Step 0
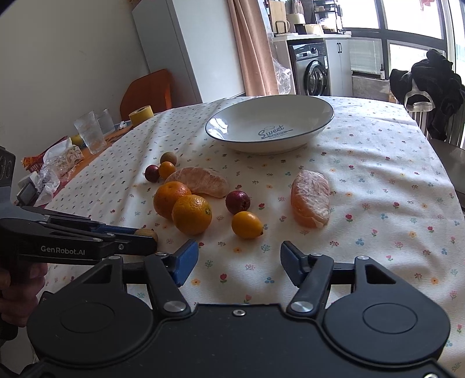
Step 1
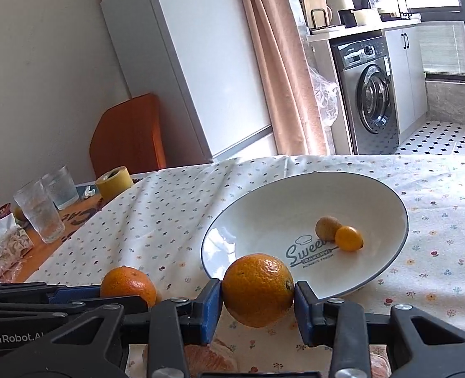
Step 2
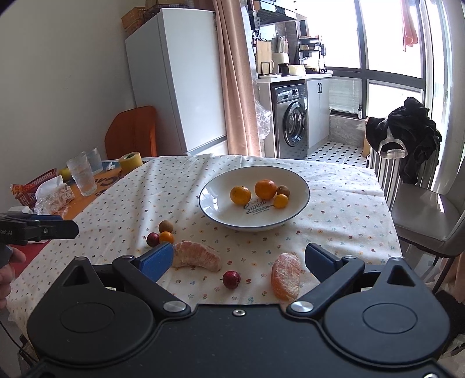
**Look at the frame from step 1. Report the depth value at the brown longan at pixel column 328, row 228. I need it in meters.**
Looks like 0.303 m.

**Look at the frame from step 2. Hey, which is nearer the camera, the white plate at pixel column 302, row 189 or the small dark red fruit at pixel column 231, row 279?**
Pretty sure it's the small dark red fruit.

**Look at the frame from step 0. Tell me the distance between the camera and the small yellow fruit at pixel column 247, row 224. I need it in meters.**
Looks like 0.188 m.

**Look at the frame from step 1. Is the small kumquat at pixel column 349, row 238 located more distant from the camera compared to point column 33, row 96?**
no

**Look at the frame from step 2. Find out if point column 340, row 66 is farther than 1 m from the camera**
yes

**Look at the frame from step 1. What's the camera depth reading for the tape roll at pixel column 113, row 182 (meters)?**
0.645 m.

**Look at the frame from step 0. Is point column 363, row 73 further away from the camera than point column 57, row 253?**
yes

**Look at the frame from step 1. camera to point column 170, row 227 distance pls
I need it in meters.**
The camera is 0.457 m from point column 170, row 227.

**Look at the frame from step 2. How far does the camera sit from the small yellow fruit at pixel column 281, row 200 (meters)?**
I'd say 0.397 m.

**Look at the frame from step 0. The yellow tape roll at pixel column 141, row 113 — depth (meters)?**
The camera is 0.618 m from the yellow tape roll at pixel column 141, row 113.

